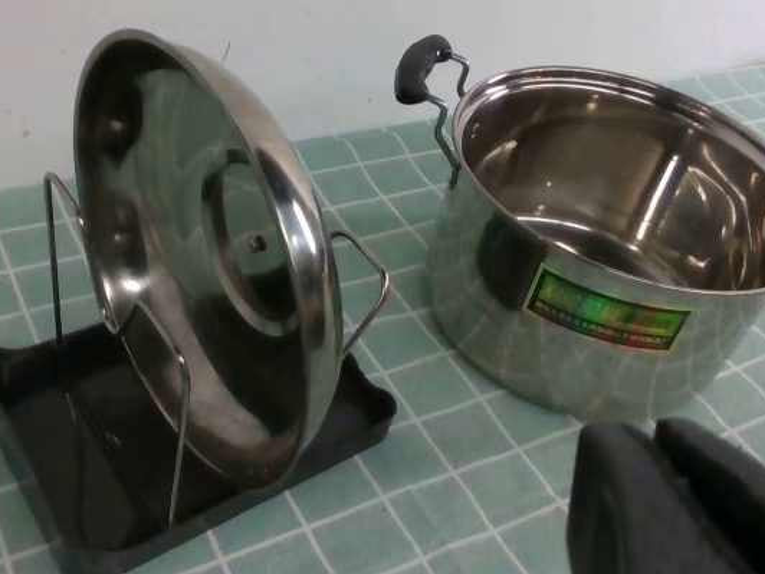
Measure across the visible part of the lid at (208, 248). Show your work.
True size ≈ 20.6 cm
Opposite edges: (148, 33), (273, 480)
Apparent size = √((273 − 148)² + (480 − 33)²) = 464 px
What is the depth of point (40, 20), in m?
0.57
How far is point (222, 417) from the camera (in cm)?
45.2
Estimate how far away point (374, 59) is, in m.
0.70
